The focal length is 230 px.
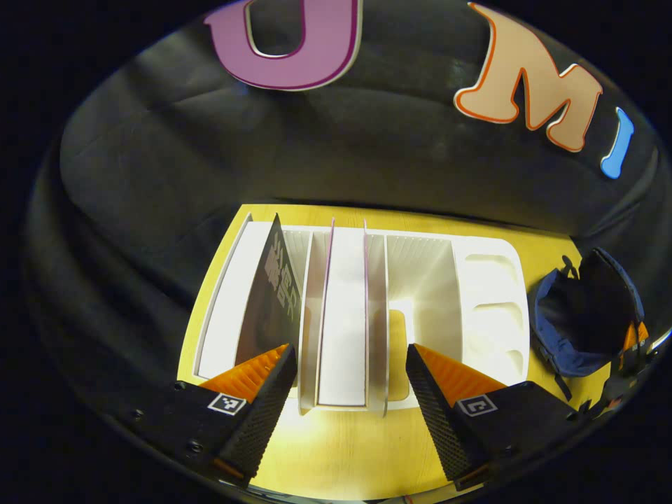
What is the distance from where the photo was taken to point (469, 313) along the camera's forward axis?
0.20m

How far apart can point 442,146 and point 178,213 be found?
1.785ft

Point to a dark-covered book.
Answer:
[271, 301]

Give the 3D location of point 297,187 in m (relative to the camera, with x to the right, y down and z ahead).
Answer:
(-0.081, -0.152, 0.443)

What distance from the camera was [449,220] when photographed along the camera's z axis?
51.4cm

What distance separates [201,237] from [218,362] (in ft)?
1.61

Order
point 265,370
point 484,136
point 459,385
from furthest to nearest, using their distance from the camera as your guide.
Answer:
point 484,136, point 265,370, point 459,385

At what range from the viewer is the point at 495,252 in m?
0.23

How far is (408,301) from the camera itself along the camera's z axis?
1.231 feet

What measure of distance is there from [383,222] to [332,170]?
18.6 centimetres

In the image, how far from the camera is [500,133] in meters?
0.24

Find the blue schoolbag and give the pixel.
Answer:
[571, 329]

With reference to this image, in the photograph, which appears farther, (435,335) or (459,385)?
(435,335)

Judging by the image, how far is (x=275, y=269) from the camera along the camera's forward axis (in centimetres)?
19.1

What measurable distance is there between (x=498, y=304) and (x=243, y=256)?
274 millimetres

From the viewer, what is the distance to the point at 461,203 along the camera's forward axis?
429 mm

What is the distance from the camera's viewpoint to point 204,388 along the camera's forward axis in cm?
6.8

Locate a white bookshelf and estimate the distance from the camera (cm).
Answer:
(491, 308), 21.1 cm

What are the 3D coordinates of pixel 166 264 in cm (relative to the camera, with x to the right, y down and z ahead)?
(-45.4, 3.3, 47.4)

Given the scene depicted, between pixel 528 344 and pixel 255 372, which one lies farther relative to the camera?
pixel 528 344

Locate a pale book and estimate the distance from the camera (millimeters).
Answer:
(343, 315), 140 millimeters
